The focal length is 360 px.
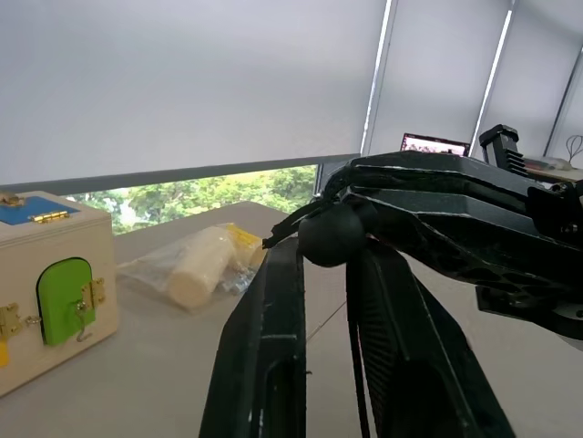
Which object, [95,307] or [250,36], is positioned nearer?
[95,307]

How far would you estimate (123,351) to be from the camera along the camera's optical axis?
1.166 feet

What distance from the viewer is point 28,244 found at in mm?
275

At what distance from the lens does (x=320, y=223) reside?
0.084m

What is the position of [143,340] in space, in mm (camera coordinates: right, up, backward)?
(-154, -125, -375)

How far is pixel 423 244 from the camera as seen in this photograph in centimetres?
8.4

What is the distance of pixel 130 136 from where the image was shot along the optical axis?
0.707m

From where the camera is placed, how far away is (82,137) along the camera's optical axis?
2.076ft

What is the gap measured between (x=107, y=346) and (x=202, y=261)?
0.131m

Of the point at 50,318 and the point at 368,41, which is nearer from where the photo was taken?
the point at 50,318

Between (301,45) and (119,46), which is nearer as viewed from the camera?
(119,46)

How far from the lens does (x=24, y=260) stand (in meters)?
0.274

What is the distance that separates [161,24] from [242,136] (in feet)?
1.090

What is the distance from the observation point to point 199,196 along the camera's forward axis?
0.949 metres

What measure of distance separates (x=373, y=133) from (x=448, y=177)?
153.5 centimetres

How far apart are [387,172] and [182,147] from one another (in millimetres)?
799

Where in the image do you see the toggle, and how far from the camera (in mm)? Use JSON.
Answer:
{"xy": [332, 234], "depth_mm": 82}

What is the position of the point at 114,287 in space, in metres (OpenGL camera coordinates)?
(-0.176, -0.067, -0.357)
